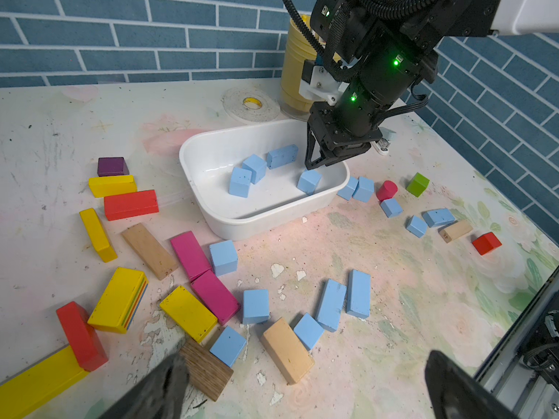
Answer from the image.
### If the image were rotated 180 degrees, which side of the red cylinder at (386, 190) would the pale wooden block at (288, 351) be on, right or left?
right

### Tallying items from right to left across the image, does the red cylinder at (386, 190) get tallied before the red block at (131, 204)?
yes

### Would a camera move just long enough to touch the red cylinder at (386, 190) be too short to touch the magenta block at (189, 254)?
no

### If the magenta block at (189, 254) slid straight toward the gripper, which way would it move across this image, left or right?
right

### If a sensor reports each object's distance from the lens in meters, which reading would be lower, the pale wooden block at (288, 351) or the brick at (282, 156)?
the pale wooden block

### Putting the purple block at (113, 166) into the spot the dark wooden block at (205, 368) currently occupies means moving it which way in the image, left or right?
right

